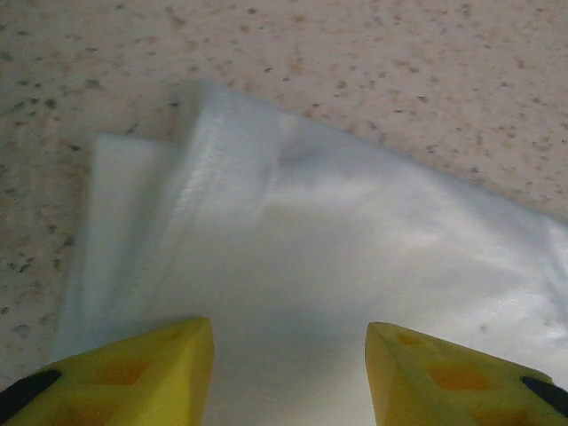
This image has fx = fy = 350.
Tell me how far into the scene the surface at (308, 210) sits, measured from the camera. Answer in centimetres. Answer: Roughly 11.8 centimetres from the viewpoint.
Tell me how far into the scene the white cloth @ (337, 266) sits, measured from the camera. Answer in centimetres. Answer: Roughly 12.3 centimetres from the viewpoint.
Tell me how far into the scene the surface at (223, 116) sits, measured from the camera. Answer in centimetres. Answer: Roughly 10.8 centimetres from the viewpoint.
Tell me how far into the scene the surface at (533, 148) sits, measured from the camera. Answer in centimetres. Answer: Roughly 16.0 centimetres from the viewpoint.
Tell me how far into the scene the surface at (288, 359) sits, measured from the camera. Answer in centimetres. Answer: Roughly 11.6 centimetres from the viewpoint.
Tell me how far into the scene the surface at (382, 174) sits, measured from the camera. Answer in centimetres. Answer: Roughly 13.1 centimetres from the viewpoint.
